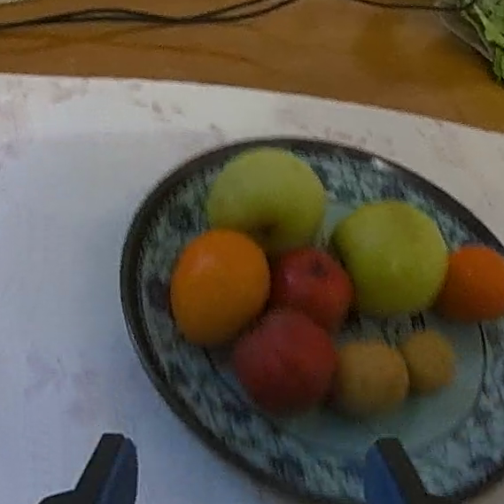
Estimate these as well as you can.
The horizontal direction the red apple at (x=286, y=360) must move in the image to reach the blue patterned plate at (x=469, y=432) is right.
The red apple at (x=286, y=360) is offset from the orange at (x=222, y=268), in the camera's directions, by 1.9 cm right, 2.8 cm down and 1.5 cm back.
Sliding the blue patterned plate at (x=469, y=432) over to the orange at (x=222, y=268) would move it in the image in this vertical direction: up.
